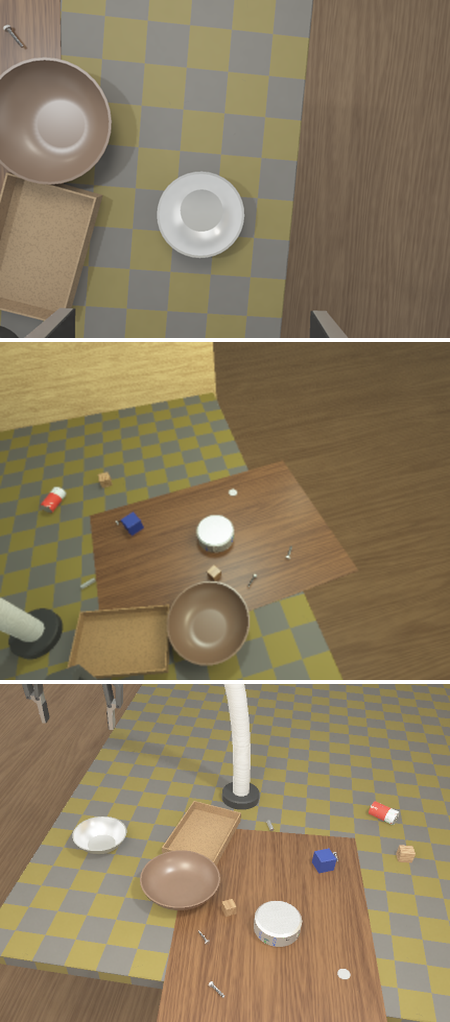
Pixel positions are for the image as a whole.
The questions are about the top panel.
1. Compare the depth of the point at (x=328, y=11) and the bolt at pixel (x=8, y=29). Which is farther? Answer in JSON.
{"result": "point at (x=328, y=11)"}
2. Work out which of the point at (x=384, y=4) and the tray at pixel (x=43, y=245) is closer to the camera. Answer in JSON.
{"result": "tray at pixel (x=43, y=245)"}
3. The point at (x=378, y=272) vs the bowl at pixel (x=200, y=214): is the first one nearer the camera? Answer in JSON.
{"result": false}
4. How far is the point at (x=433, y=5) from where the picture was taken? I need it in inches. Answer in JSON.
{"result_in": 45}
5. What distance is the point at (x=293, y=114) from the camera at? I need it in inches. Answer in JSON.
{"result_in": 17}
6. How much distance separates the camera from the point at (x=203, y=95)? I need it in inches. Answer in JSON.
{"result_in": 17}
